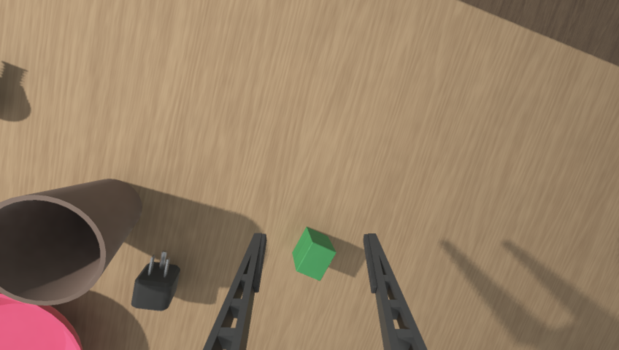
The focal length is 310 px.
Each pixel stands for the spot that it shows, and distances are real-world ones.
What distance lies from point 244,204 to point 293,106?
10.2cm

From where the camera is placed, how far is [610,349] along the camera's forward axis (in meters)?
0.406

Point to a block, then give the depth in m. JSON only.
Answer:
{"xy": [313, 254], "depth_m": 0.273}

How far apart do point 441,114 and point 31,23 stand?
353 millimetres

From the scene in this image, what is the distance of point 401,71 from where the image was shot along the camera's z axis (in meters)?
0.290

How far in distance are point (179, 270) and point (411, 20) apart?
1.024ft

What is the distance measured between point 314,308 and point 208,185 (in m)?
0.168

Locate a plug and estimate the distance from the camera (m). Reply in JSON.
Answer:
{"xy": [155, 284], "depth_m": 0.259}

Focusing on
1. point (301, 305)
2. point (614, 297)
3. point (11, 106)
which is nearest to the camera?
point (11, 106)

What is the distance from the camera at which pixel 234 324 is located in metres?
0.317

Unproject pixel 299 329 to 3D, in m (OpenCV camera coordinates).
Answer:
(-0.010, 0.164, 0.330)

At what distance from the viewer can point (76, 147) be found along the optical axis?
26.2 centimetres

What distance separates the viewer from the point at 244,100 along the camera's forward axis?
274 mm

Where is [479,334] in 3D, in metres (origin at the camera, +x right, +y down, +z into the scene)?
(0.200, 0.188, 0.368)

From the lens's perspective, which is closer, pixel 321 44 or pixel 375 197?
pixel 321 44

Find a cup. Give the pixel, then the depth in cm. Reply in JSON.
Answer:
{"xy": [62, 240], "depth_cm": 24.0}

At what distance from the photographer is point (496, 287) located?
358mm

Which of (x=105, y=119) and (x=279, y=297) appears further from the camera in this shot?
(x=279, y=297)

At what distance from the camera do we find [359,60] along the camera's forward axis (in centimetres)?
28.2

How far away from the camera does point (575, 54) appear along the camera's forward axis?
313mm
